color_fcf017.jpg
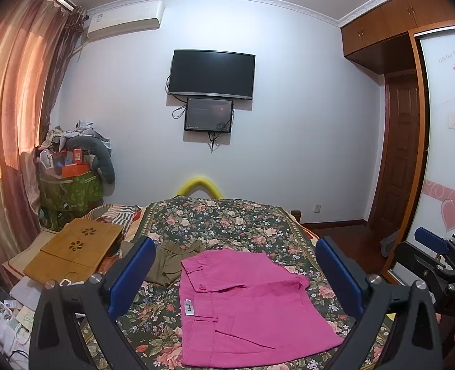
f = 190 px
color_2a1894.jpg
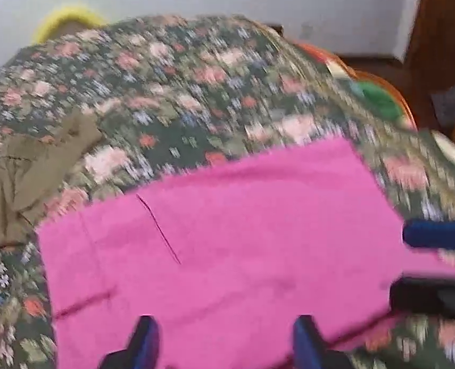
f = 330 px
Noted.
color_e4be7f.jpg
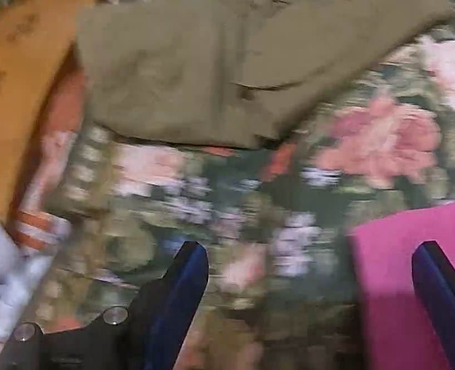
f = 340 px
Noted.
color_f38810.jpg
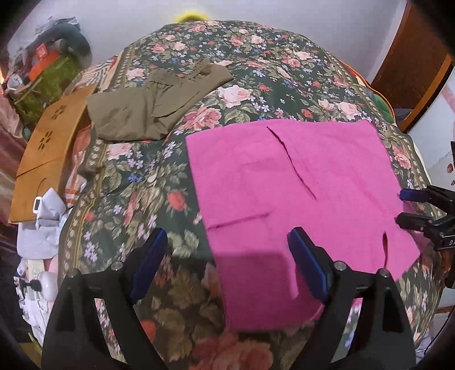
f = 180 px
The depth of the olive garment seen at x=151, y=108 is 0.33 meters.
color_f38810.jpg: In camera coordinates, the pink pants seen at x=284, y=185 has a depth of 0.15 meters.
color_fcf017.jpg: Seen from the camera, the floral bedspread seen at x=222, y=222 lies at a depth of 0.93 meters.
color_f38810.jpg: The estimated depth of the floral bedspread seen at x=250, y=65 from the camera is 0.31 meters.
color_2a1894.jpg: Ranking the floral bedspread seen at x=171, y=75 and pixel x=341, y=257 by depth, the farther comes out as the floral bedspread seen at x=171, y=75.
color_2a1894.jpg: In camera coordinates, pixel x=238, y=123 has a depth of 0.49 meters.
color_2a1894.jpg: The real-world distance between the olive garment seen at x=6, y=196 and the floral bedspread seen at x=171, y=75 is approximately 0.35 meters.
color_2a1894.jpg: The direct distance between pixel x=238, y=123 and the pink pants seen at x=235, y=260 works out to 0.30 meters.
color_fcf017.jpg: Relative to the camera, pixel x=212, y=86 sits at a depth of 1.50 meters.
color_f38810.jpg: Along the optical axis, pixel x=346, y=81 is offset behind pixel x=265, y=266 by 0.25 meters.
